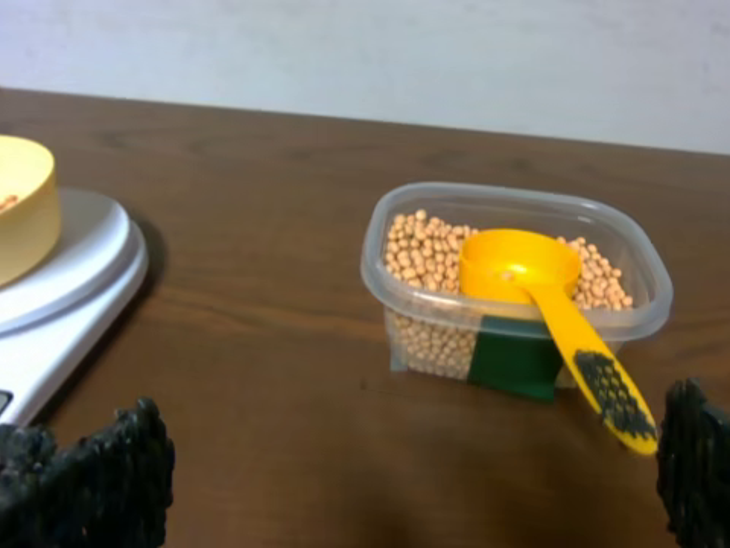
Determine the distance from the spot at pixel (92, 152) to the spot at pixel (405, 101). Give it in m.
0.332 m
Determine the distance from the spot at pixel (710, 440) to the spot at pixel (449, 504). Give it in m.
0.180 m
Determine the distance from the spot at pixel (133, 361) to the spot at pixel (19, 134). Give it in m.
0.378 m
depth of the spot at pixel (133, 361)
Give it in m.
Looks like 0.298 m.
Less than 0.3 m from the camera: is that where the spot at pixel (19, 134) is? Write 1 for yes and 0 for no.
0
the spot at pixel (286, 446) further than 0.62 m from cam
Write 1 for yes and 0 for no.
0
